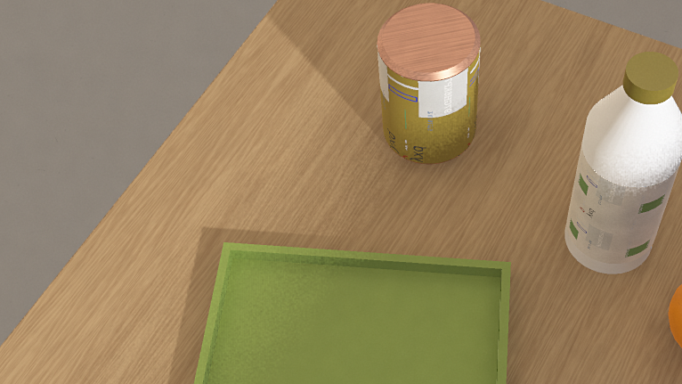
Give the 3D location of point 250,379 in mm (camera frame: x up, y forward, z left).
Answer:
(-131, 729, 63)

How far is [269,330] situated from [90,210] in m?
1.09

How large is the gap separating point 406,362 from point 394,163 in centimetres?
17.1

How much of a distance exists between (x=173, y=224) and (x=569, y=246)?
11.84 inches

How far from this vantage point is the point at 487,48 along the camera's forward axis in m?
0.88

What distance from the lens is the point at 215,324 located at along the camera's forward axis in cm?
74.2

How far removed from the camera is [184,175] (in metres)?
0.83

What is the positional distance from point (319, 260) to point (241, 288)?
0.06 metres

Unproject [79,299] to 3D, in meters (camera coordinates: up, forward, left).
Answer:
(-0.081, 0.779, 0.196)

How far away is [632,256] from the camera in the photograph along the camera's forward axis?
0.74m

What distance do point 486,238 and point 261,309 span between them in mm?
176

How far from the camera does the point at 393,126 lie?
79.9 centimetres

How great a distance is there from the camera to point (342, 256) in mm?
764

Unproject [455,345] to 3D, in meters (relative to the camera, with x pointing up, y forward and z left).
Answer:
(-0.107, 0.732, -0.080)

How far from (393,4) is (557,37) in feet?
0.48

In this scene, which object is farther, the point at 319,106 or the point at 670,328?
the point at 319,106

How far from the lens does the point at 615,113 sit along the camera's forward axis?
641 millimetres

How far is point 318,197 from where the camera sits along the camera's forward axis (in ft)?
2.67

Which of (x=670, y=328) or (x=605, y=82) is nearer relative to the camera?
(x=670, y=328)

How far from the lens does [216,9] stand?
200.8 centimetres
